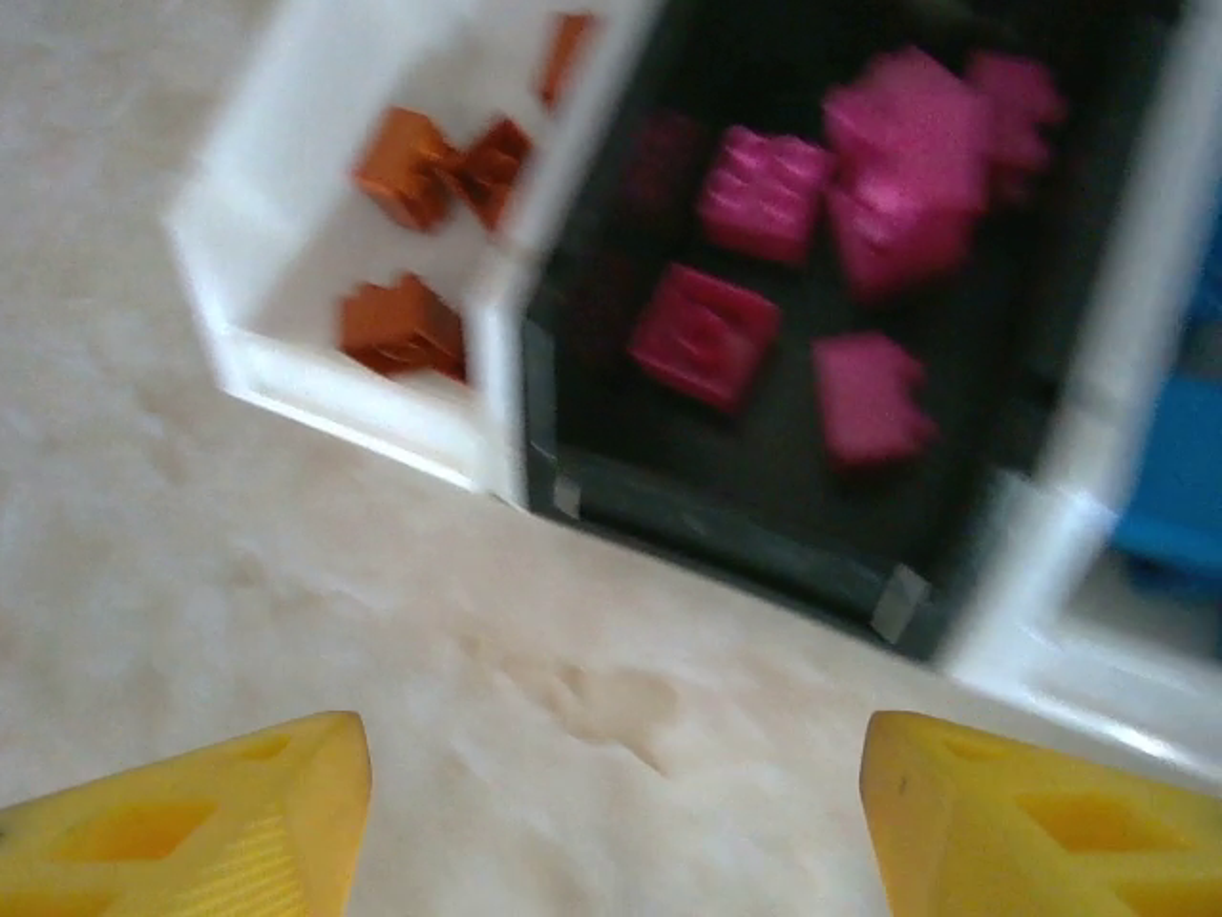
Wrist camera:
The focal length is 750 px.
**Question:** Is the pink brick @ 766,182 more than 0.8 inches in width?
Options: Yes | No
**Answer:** Yes

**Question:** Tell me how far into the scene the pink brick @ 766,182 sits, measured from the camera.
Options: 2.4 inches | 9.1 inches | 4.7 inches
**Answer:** 9.1 inches

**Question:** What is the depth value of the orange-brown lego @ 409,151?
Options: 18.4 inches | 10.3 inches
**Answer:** 10.3 inches

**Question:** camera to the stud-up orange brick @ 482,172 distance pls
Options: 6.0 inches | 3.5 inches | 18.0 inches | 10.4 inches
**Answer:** 10.4 inches

